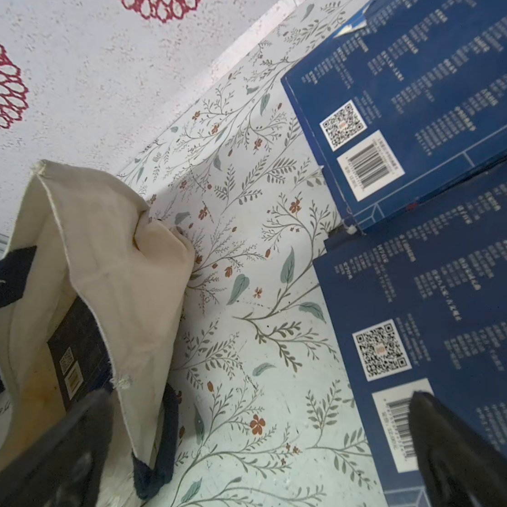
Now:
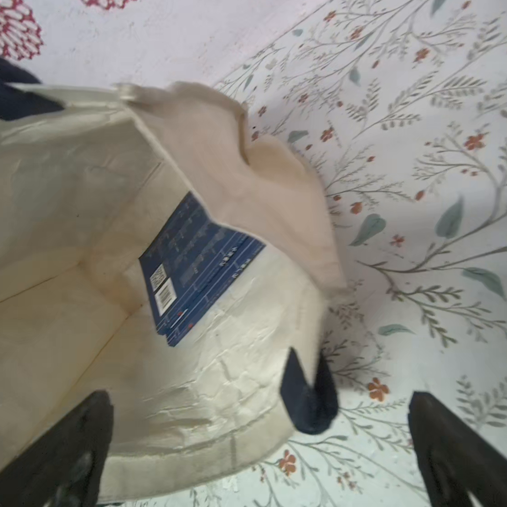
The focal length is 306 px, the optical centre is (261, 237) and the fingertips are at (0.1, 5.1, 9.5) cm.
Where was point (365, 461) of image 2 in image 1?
[256, 493]
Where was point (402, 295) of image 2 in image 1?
[265, 337]
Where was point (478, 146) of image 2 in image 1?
[297, 209]
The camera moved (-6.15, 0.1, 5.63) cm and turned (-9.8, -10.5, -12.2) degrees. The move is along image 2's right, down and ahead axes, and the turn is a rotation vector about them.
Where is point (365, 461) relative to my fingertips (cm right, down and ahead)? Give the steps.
Same point in image 1: (256, 493)
Lens distortion: small
Without the rotation = (256, 493) rotated by (9.8, 10.5, 12.2) degrees = (267, 414)
Parallax in x = 267 − 365 = -98 px
Pixels from centre = 267 − 261 = 6 px
Depth = (focal length × move right − pixels from centre × move ahead) ÷ parallax = (306 × (-6.15) − 6 × 5.63) ÷ (-98) = (-1881.9 − 33.78) ÷ (-98) = -1915.68 ÷ (-98) = 19.5 cm
Right of the camera ≈ 6.6 cm
Down from the camera ≈ 13.4 cm
Offset = (right, down, depth) − fingertips = (6.6, 13.4, 19.5) − (0.1, 5.1, 9.5) = (6.5, 8.3, 10.0) cm
Would the fingertips close on that exact spot? no
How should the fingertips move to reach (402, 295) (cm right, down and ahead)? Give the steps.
Same point in image 1: (265, 337)
Lens distortion: small
Without the rotation = (265, 337) rotated by (9.8, 10.5, 12.2) degrees = (305, 287)
Parallax in x = 305 − 402 = -97 px
Pixels from centre = 305 − 261 = 44 px
Depth = (focal length × move right − pixels from centre × move ahead) ÷ parallax = (306 × (-6.15) − 44 × 5.63) ÷ (-97) = (-1881.9 − 247.72) ÷ (-97) = -2129.62 ÷ (-97) = 22.0 cm
Right of the camera ≈ 10.1 cm
Down from the camera ≈ 3.9 cm
Offset = (right, down, depth) − fingertips = (10.1, 3.9, 22.0) − (0.1, 5.1, 9.5) = (10.0, -1.2, 12.5) cm
Would the fingertips close on that exact spot? no
